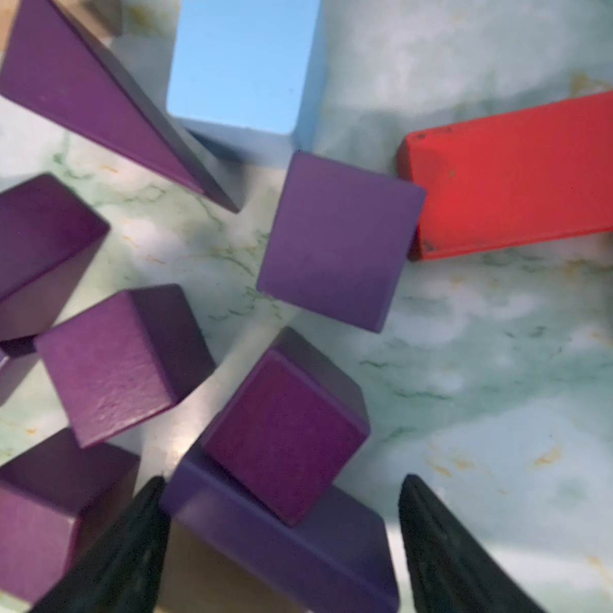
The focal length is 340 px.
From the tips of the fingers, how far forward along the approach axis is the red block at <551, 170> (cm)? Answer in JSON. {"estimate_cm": 2.5}
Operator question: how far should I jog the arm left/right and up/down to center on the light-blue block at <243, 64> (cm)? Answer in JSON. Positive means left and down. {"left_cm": 0.8, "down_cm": -9.8}
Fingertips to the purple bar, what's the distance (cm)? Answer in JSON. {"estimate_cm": 1.5}
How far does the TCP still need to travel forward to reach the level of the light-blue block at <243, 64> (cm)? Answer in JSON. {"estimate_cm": 2.7}
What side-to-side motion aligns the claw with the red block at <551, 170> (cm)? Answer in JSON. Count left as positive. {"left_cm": -6.6}
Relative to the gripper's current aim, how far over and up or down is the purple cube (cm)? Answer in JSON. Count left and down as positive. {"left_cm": -0.2, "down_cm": -2.4}
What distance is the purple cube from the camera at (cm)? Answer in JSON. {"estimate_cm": 8.2}
